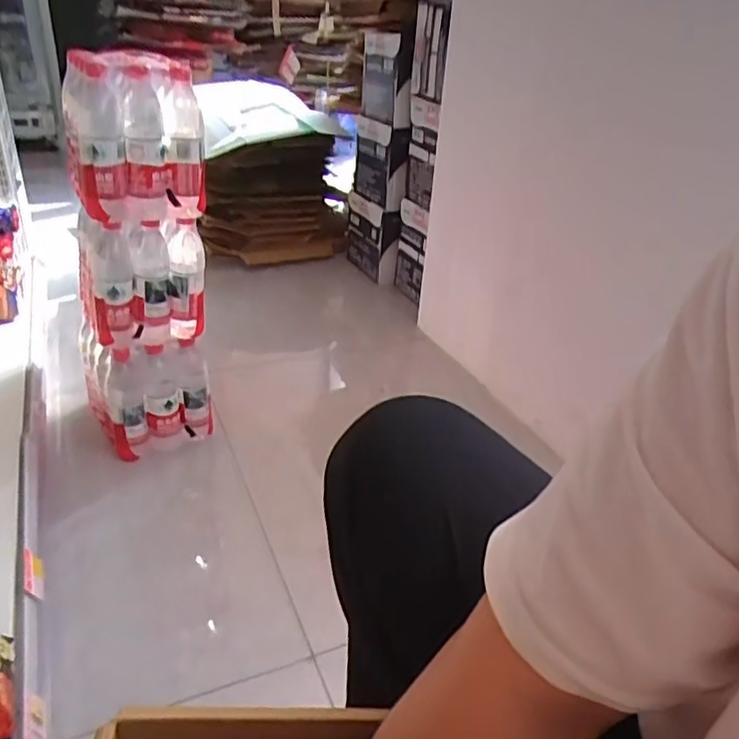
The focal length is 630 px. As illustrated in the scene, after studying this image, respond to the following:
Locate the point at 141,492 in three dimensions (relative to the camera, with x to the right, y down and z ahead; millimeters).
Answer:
(-399, 215, 1099)

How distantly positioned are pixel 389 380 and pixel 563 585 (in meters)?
1.207

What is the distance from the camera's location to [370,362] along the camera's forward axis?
4.808ft

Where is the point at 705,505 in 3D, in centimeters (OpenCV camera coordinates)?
(13.3, 5.4, 24.8)

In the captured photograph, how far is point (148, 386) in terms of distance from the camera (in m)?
1.084

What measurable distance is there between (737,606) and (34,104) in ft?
8.895

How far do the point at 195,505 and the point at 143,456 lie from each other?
13.6 centimetres

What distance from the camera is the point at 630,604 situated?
0.261 metres

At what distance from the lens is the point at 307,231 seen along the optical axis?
6.458 ft

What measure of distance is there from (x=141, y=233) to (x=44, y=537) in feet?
1.643

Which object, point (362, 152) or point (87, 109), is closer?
point (87, 109)

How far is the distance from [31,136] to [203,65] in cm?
70.9

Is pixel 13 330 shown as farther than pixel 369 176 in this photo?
No

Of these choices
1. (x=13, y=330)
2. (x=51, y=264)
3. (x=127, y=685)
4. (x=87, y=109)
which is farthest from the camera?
(x=51, y=264)

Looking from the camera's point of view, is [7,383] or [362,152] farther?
[362,152]

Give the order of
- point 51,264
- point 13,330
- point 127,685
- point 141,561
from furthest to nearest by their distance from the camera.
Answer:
point 51,264
point 13,330
point 141,561
point 127,685

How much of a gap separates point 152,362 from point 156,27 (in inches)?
56.83

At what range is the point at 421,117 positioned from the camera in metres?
1.516

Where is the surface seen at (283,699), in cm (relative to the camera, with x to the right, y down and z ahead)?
(-11.0, 42.3, 80.4)

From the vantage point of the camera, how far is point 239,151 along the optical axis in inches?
72.11

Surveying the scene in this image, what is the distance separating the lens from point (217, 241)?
176.2 cm

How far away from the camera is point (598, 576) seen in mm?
267

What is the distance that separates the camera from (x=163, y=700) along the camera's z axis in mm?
761
